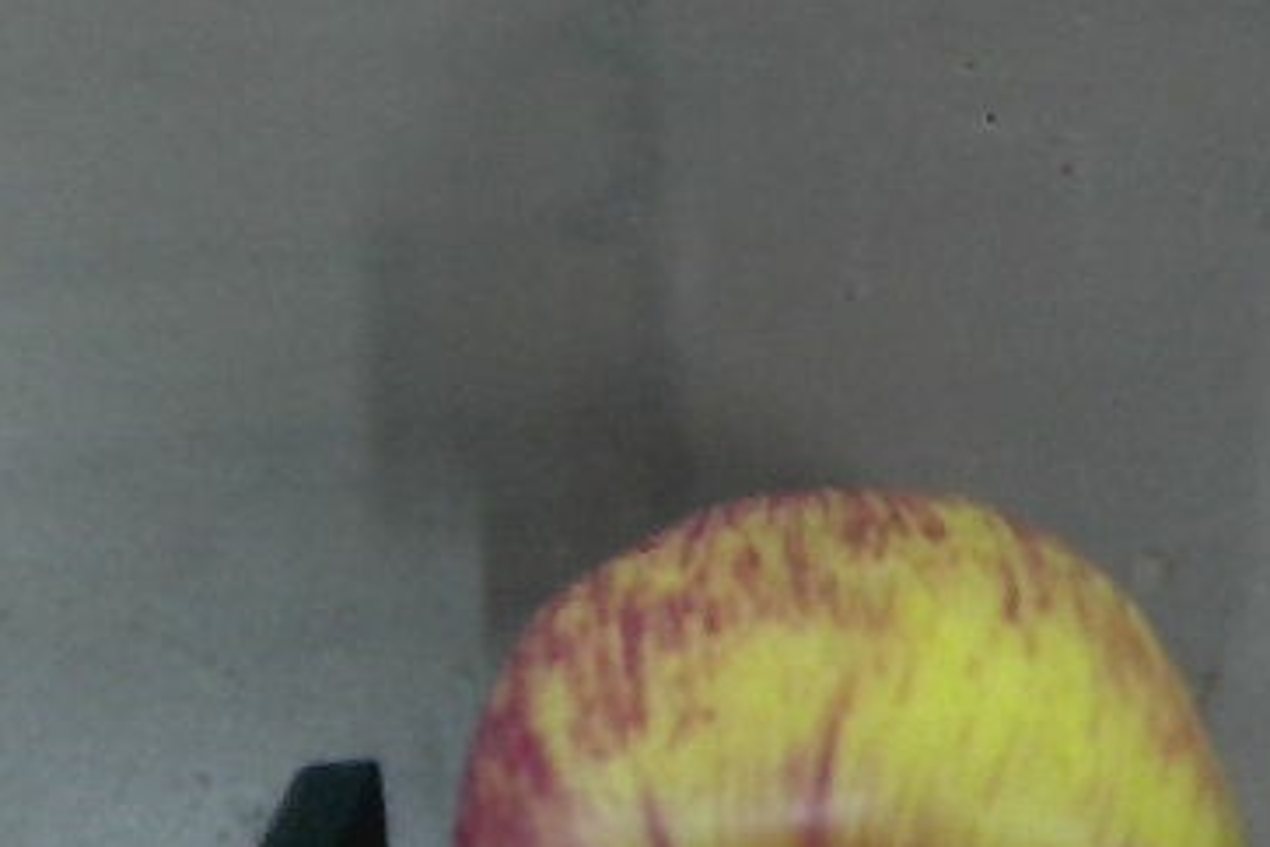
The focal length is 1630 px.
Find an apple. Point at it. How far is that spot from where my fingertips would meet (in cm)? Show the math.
Where the fingertips would meet: at (848, 807), depth ≈ 16.0 cm
Apple: at (841, 775), depth ≈ 10.9 cm
Forward = object depth − fingertip depth = 10.9 − 16.0 = -5.1 cm
Right of the fingertips ≈ -0.4 cm
Down from the fingertips ≈ -2.1 cm
Straight-line distance = √(forward² + right² + down²) = √((-5.1)² + (-0.4)² + (-2.1)²) = 5.5 cm
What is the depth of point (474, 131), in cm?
16.9
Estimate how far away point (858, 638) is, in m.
0.117
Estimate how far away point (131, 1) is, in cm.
16.7
